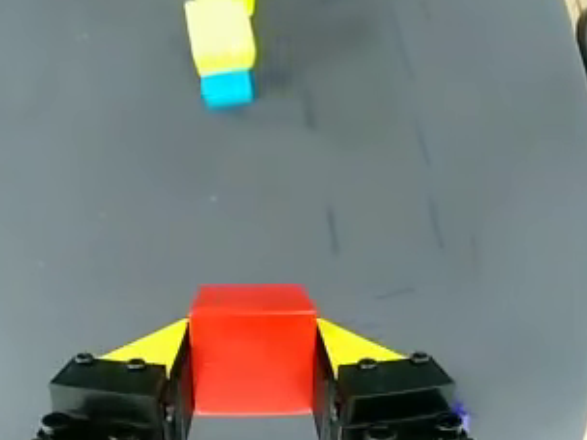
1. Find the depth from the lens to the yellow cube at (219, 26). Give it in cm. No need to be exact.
20 cm
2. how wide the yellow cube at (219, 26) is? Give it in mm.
31 mm
